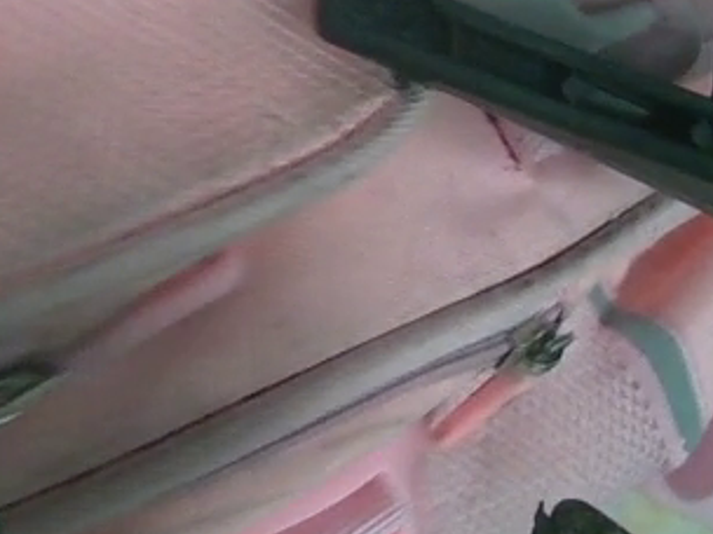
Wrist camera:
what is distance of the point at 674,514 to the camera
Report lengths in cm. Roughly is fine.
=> 34 cm.
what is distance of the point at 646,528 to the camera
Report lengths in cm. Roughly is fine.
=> 33 cm.
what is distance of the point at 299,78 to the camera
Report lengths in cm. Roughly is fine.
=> 12 cm.
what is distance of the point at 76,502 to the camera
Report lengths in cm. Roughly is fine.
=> 11 cm.
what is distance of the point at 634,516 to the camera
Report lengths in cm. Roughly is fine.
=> 32 cm.
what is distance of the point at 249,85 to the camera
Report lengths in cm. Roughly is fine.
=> 11 cm.
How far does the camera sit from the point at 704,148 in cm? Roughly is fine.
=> 11 cm.
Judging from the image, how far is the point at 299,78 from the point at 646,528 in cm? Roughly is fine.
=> 26 cm.
